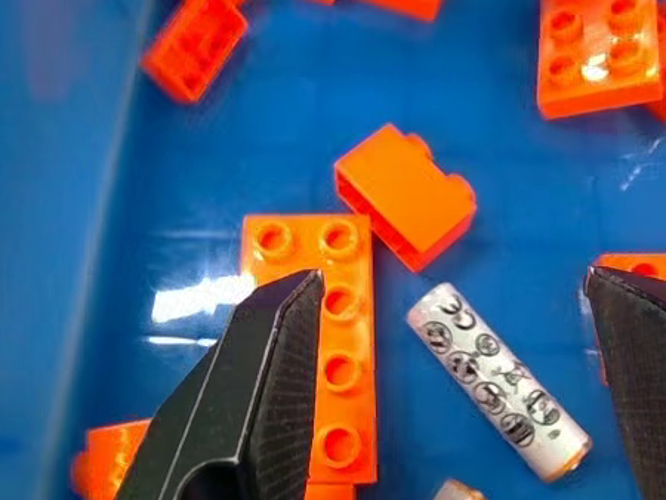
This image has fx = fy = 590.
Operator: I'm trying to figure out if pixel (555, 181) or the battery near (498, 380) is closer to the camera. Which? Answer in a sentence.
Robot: Between pixel (555, 181) and the battery near (498, 380), the one closer to the camera is the battery near (498, 380).
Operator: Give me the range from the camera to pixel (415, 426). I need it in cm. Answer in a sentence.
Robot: The depth of pixel (415, 426) is 13.2 centimeters.
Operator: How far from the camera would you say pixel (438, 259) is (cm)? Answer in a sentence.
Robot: Pixel (438, 259) lies at roughly 14.8 centimeters from the camera.
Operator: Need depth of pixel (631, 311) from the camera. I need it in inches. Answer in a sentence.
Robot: From where the picture was taken, pixel (631, 311) is about 3.3 inches away.
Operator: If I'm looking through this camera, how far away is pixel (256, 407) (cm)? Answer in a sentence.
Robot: Pixel (256, 407) appears at a camera distance of 6.6 centimeters.
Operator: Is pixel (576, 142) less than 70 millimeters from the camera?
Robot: No.
